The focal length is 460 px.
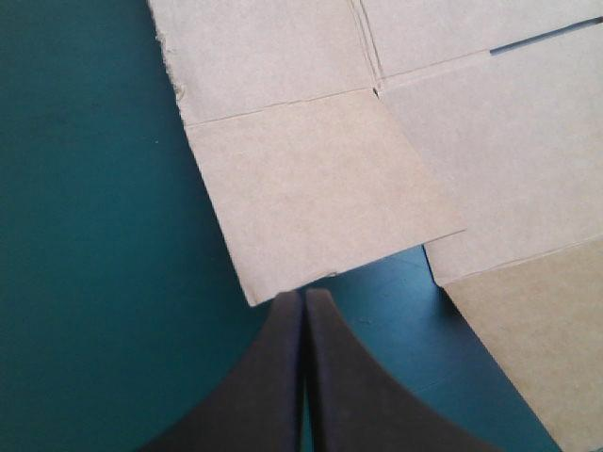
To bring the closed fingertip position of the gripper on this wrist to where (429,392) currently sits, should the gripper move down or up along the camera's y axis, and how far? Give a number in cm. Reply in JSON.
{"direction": "down", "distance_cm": 6.2}

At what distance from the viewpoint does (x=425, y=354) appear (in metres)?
0.23

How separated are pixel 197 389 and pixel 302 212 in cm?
10.7

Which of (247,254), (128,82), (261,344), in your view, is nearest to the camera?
(261,344)

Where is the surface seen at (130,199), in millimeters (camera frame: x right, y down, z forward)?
(-86, -2, 240)

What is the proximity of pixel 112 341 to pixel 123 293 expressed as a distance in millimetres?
24

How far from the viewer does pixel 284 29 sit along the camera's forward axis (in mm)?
242

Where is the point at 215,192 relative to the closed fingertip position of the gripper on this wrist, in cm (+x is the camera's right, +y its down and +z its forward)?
(-3.9, -3.6, 9.0)

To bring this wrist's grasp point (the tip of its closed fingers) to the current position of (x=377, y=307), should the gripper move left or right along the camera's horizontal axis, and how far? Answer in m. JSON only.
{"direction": "right", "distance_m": 0.038}

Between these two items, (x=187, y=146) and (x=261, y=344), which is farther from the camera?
(x=187, y=146)

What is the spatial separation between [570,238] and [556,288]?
26 mm

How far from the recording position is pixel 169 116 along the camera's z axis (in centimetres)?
24.2

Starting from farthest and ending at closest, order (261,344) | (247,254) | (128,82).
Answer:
1. (128,82)
2. (247,254)
3. (261,344)

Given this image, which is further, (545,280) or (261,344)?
(545,280)

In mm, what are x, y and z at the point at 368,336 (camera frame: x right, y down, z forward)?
(35, 67, 233)

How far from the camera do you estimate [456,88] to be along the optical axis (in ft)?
0.78

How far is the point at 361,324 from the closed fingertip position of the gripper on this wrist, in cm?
12.1

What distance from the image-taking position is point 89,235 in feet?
0.79

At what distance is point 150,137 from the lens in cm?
24.1

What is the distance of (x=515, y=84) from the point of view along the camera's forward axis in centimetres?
23.7

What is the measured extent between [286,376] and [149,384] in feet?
0.60

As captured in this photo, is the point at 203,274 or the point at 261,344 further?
the point at 203,274

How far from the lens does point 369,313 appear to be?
0.23 meters

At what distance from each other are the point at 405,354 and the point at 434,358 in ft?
0.05

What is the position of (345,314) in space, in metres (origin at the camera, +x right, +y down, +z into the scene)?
(0.024, 0.056, 0.234)

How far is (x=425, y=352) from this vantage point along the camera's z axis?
23.1 centimetres
